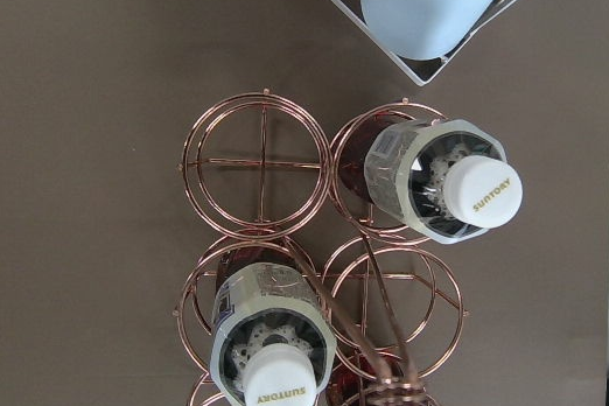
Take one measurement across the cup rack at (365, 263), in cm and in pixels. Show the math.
True size ≈ 22.0 cm
Edges: (188, 278), (457, 284)
Size in the image = √((457 − 188)² + (284 − 278)²) = 269 px
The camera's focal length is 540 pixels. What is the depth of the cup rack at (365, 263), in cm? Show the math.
Distance from the camera = focal length × true size ÷ size in the image = 540 × 22.0 ÷ 269 = 44.2 cm
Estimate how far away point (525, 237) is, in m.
0.459
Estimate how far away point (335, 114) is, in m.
0.438
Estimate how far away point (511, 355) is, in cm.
46.3
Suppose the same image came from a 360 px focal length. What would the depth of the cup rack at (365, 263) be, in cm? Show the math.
Distance from the camera = focal length × true size ÷ size in the image = 360 × 22.0 ÷ 269 = 29.4 cm
